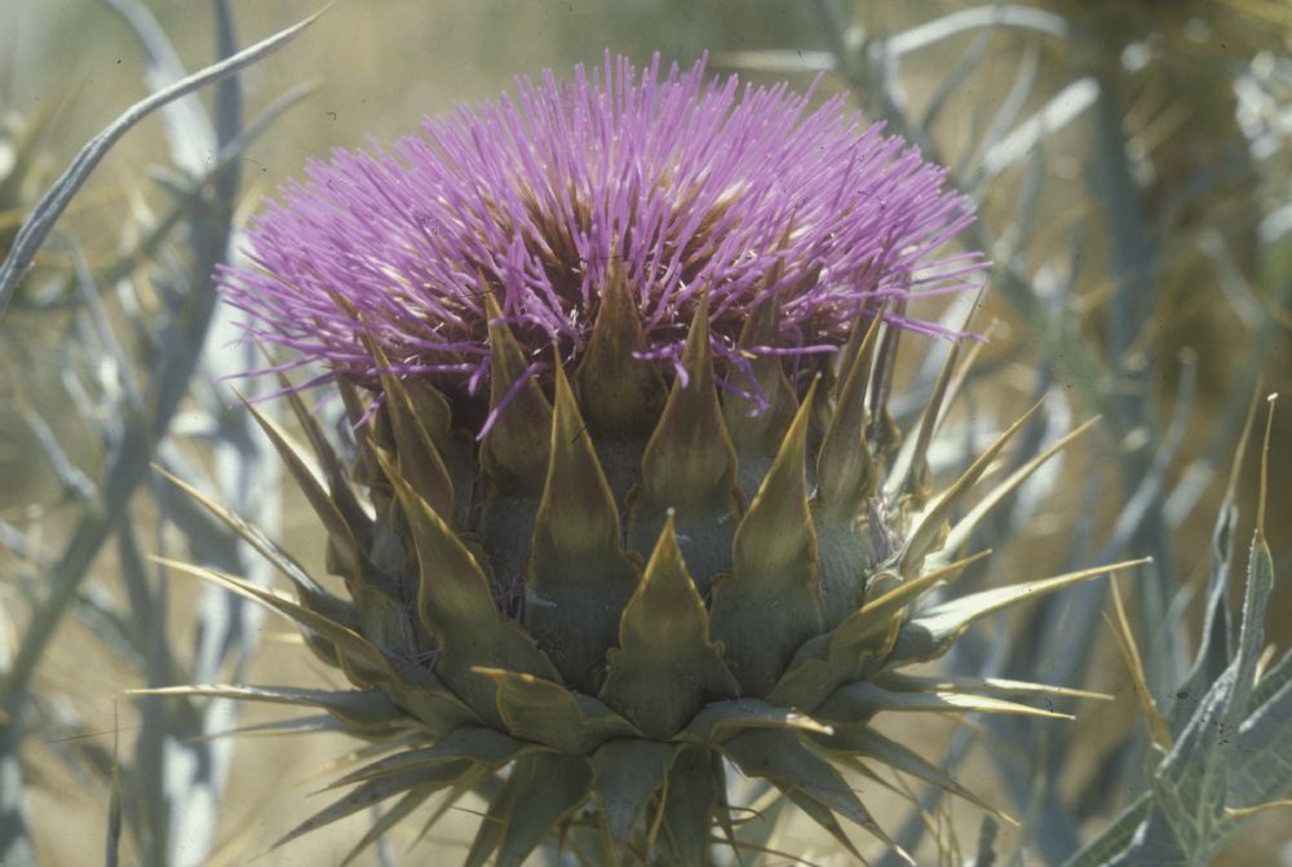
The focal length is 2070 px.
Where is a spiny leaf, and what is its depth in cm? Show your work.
Position in the image: (576, 554)
Endpoints: (558, 358), (584, 691)
Span in the image = sqrt((584 - 558)^2 + (691 - 358)^2) = 334 px
Physical span: about 2.7 cm
Depth = focal length * physical span / span in the image = 2070 * 2.7 / 334 = 16.7 cm
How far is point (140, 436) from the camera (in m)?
0.223
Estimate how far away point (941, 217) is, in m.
0.181
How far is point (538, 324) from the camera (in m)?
0.175
